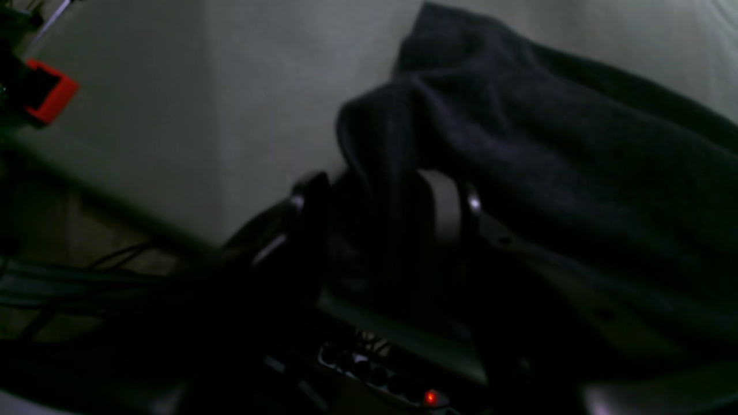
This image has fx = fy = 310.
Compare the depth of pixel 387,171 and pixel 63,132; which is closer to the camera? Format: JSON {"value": "pixel 387,171"}
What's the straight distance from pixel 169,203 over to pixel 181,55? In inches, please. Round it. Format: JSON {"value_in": 4}
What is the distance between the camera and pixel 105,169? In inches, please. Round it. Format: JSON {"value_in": 6}
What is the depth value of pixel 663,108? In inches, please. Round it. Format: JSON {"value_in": 6}
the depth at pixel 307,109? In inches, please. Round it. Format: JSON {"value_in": 6}
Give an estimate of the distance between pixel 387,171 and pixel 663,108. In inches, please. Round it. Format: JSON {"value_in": 5}
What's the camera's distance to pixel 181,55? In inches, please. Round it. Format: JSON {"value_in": 7}
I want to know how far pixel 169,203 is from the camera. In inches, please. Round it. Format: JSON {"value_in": 6}
